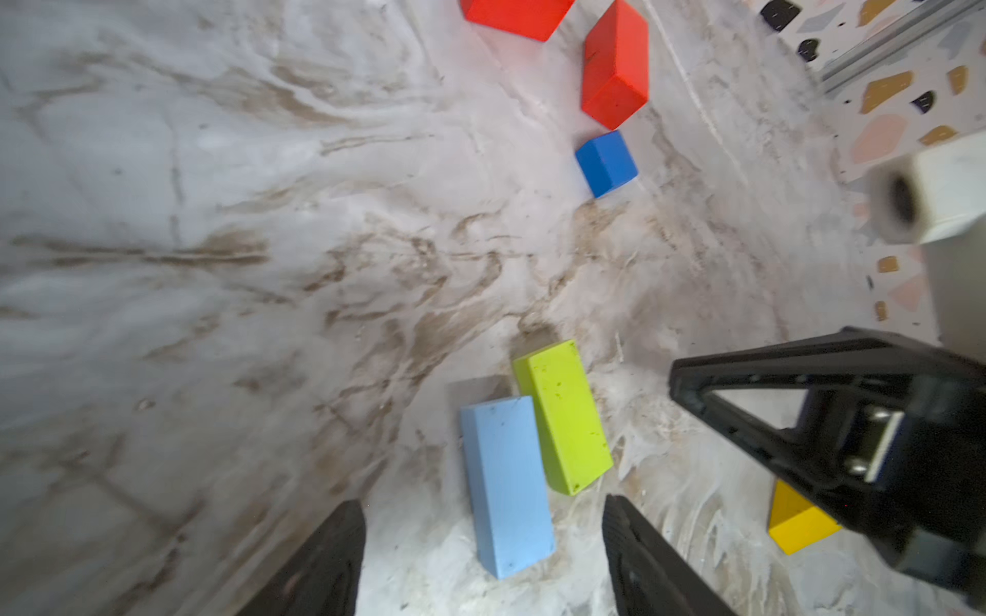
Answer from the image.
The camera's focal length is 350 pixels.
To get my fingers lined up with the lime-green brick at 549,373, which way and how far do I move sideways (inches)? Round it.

1in to the right

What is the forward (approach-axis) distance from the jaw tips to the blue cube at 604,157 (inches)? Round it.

6in

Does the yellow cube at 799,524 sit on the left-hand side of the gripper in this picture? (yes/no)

no

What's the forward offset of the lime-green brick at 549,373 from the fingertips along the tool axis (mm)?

70mm

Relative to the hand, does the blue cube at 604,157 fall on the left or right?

right

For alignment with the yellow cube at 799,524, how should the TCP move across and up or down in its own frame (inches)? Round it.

9in to the right, 5in down

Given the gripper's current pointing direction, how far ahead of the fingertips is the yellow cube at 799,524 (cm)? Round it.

9cm

